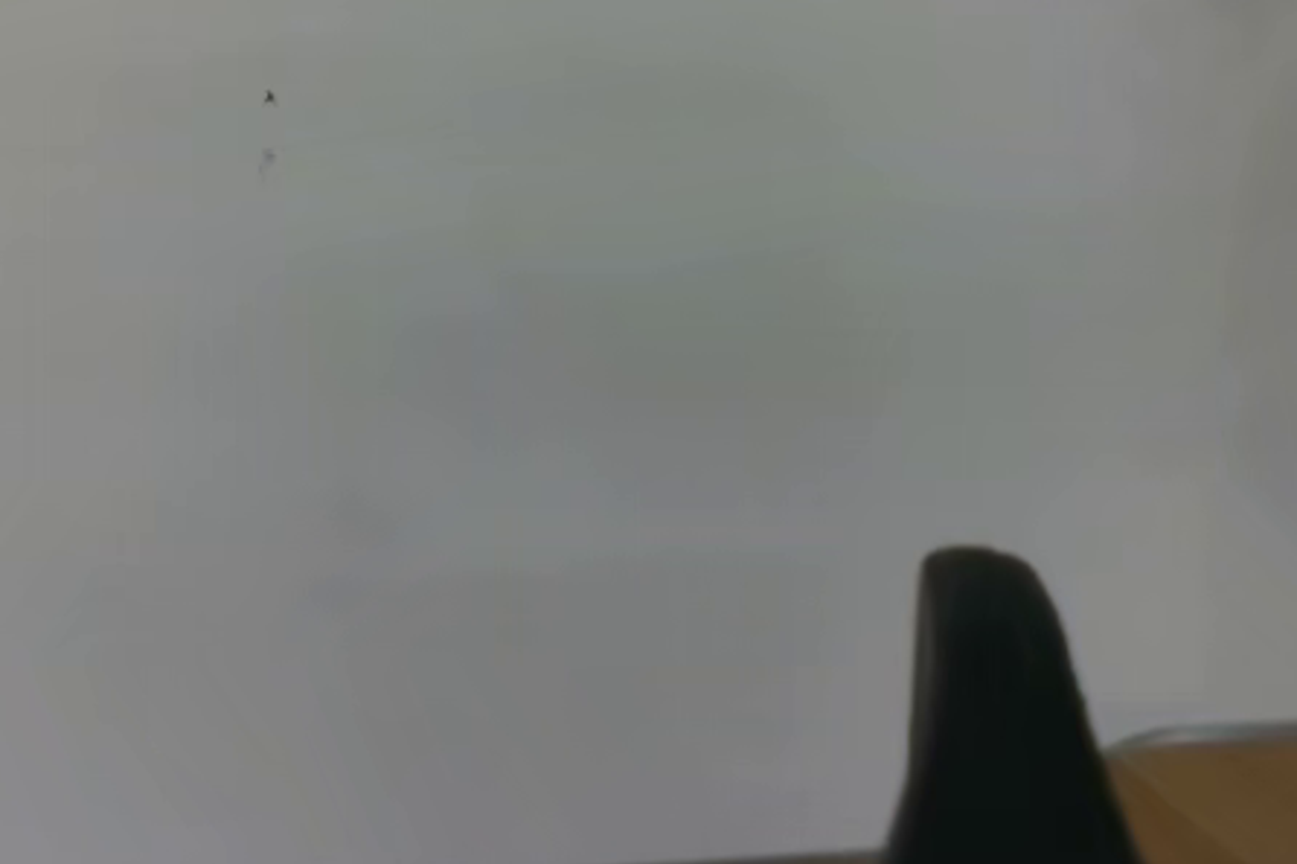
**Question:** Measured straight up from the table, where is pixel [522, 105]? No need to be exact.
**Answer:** 0 cm

